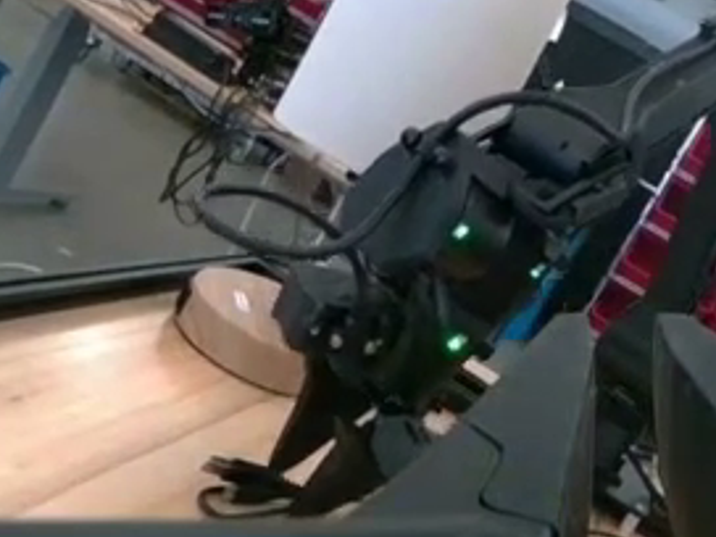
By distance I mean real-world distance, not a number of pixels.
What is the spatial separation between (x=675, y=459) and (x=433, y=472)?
36mm

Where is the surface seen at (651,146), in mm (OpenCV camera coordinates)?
(176, -73, 489)

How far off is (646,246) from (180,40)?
2.646 metres

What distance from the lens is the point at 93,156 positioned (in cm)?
388.1

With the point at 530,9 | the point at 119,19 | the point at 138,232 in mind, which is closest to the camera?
the point at 530,9

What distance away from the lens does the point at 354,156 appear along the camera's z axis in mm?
599

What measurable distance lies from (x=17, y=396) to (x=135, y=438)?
64mm

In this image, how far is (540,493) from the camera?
0.205 feet

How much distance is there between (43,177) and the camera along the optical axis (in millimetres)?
3381

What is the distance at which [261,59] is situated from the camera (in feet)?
8.384

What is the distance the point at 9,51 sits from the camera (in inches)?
146.34

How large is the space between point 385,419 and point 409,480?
1.269ft

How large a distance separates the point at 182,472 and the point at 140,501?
1.58 inches

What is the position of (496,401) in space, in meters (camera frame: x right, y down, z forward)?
(0.013, 0.012, 0.079)

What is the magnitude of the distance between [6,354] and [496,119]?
12.10 inches

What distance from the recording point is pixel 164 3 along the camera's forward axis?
8.708ft

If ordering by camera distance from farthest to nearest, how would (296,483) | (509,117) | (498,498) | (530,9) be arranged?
(530,9), (296,483), (509,117), (498,498)

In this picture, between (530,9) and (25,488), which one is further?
(530,9)

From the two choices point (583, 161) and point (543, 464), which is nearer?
point (543, 464)

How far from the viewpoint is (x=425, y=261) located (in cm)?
41.9

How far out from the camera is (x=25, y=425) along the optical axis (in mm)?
486

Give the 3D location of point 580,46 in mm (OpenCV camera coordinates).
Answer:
(1223, -1233, 4532)

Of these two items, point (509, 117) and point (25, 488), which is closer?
point (25, 488)
